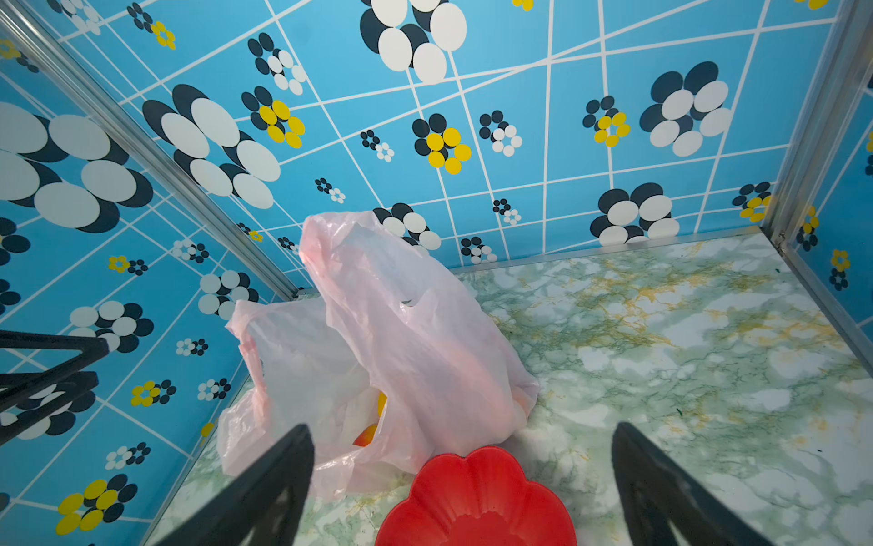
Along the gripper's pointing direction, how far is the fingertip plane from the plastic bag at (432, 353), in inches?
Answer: 6.9 inches.
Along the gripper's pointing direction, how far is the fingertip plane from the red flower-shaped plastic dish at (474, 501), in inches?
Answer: 6.9 inches.
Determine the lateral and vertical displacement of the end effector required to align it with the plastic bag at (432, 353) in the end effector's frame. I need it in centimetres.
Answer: Left: 2.3 centimetres, down: 12.2 centimetres.
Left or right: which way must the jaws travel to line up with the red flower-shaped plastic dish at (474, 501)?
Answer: Right.
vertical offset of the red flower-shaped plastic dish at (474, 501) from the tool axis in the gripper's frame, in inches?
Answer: Down: 14.3 inches.
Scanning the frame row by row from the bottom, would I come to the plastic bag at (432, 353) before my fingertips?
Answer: No.
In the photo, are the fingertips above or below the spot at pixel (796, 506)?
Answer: Above.
